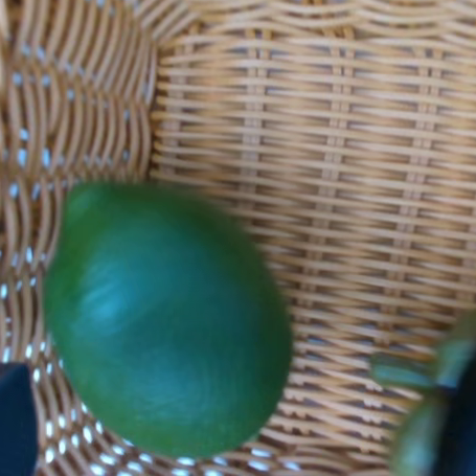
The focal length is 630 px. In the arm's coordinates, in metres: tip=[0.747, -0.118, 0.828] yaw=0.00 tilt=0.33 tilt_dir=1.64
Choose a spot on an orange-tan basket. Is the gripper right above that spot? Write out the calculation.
Orange-tan basket: pixel (365, 115)
Going straight down, the gripper lands at: (276, 349)
Offset right in the image ≈ 0.028 m
Offset up in the image ≈ 0.060 m
Image right, in the arm's axes = (cos(yaw), sin(yaw)) = (cos(0.00), sin(0.00)) = (1.000, 0.000)
Image up, in the arm's axes = (-sin(yaw), cos(yaw)) = (0.000, 1.000)
Move = offset right × image right + offset up × image up = 0.028 × (1.000, 0.000) + 0.060 × (0.000, 1.000) = (0.028, 0.060) m
New position = tip + move = (0.747, -0.118) + (0.028, 0.060) = (0.775, -0.058) m
Length of the move = √(0.028² + 0.060²) = 0.066 m
Lined up (within 0.02 m)? 0.066 ≥ 0.02, so no
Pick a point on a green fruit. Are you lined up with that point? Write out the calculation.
Green fruit: pixel (167, 321)
Going straight down, the gripper lands at: (276, 349)
Offset right in the image ≈ -0.025 m
Offset up in the image ≈ 0.008 m
Image right, in the arm's axes = (cos(yaw), sin(yaw)) = (cos(0.00), sin(0.00)) = (1.000, 0.000)
Image up, in the arm's axes = (-sin(yaw), cos(yaw)) = (0.000, 1.000)
Move = offset right × image right + offset up × image up = -0.025 × (1.000, 0.000) + 0.008 × (0.000, 1.000) = (-0.025, 0.008) m
New position = tip + move = (0.747, -0.118) + (-0.025, 0.008) = (0.722, -0.110) m
Length of the move = √((-0.025)² + 0.008²) = 0.026 m
Lined up (within 0.02 m)? 0.026 ≥ 0.02, so no
